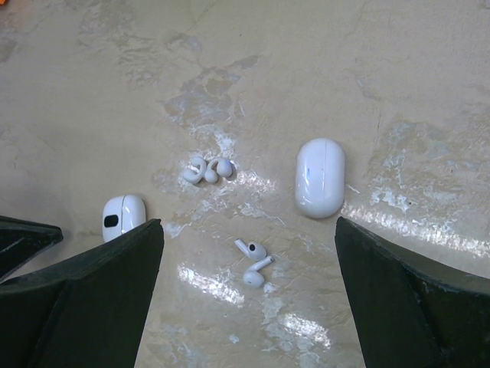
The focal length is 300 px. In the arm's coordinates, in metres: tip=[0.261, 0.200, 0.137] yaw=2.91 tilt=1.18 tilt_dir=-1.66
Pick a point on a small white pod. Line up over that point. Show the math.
Small white pod: pixel (320, 166)
Going straight down, the gripper lands at: (294, 246)
Offset right in the picture ≈ 0.028 m
Offset up in the picture ≈ 0.060 m
Picture right, in the arm's axes = (cos(yaw), sin(yaw)) = (cos(2.91), sin(2.91)) = (-0.973, 0.230)
Picture up, in the arm's axes = (-sin(yaw), cos(yaw)) = (-0.230, -0.973)
Move = offset right * picture right + offset up * picture up = 0.028 * (-0.973, 0.230) + 0.060 * (-0.230, -0.973) = (-0.041, -0.052) m
New position = tip + move = (0.261, 0.200) + (-0.041, -0.052) = (0.220, 0.148) m
Distance to move = sqrt((-0.041)^2 + (-0.052)^2) = 0.066 m
Lined up already (within 0.02 m)? 0.066 >= 0.02, so no
